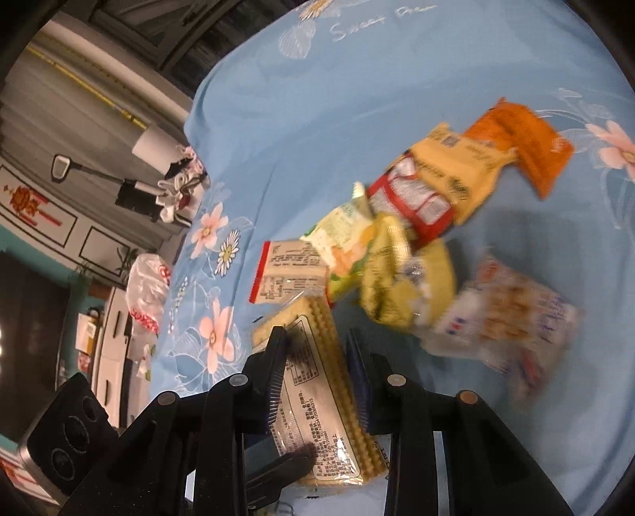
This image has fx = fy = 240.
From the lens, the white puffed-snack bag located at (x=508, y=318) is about 91 millimeters away.
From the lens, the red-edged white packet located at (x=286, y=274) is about 228 millimeters away.
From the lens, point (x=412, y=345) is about 150 millimeters away.
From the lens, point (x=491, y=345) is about 93 millimeters away.
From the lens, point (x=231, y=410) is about 62 millimeters away.
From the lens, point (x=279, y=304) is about 233 millimeters away.
